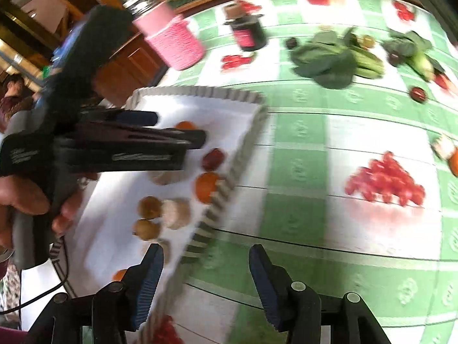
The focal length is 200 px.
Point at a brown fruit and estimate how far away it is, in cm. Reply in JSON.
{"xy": [150, 205], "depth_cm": 21.2}
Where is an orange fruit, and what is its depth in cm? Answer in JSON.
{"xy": [205, 182], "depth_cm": 18.1}
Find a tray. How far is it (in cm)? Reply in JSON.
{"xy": [103, 246], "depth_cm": 25.1}
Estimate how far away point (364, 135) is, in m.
0.146
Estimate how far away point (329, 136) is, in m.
0.166
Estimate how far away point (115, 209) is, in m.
0.261
